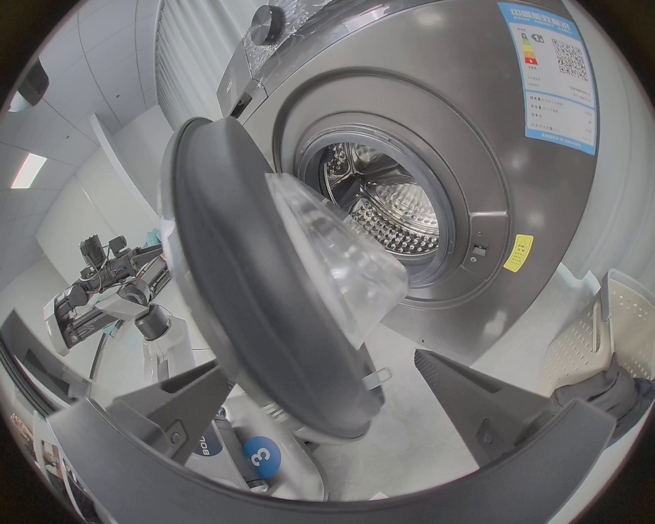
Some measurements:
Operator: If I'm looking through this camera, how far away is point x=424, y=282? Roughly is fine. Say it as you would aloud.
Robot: Twenty-nine centimetres
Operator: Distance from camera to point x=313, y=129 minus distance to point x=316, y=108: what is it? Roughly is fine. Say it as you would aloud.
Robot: Three centimetres
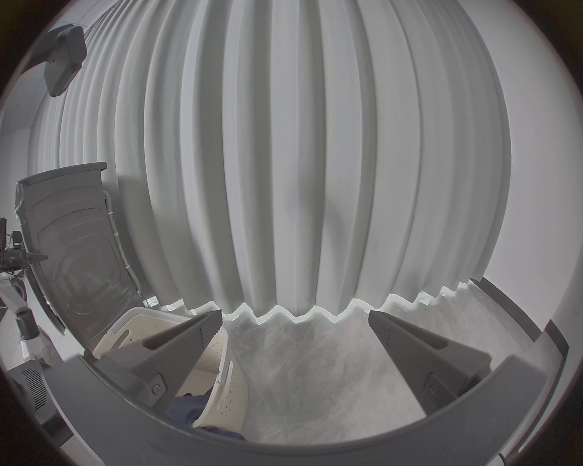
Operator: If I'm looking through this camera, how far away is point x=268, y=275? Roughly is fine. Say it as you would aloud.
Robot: Seventy centimetres
